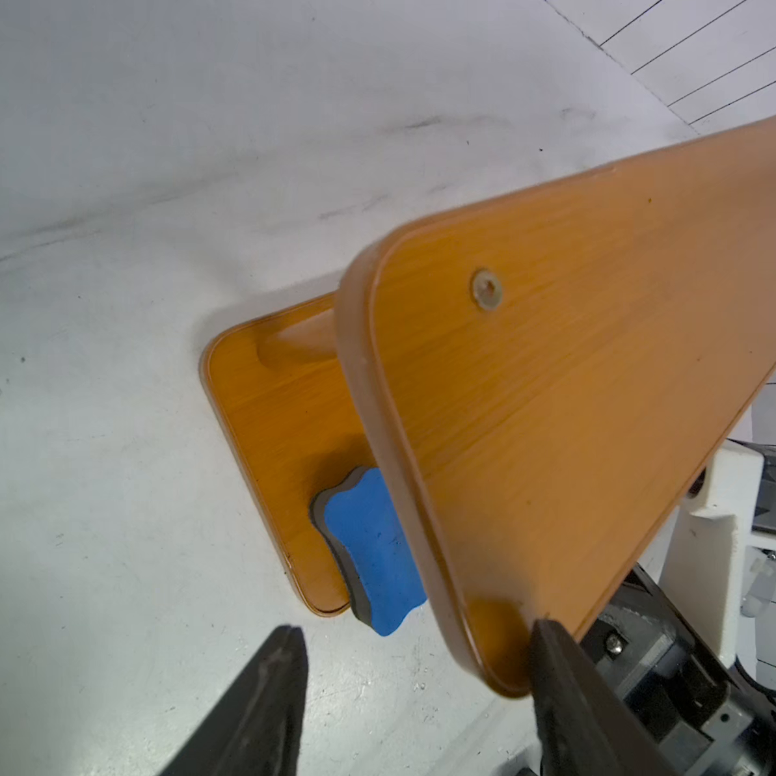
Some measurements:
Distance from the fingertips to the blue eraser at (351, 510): 0.105m.
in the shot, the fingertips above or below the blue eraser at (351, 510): Below.
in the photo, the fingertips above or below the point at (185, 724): Above.
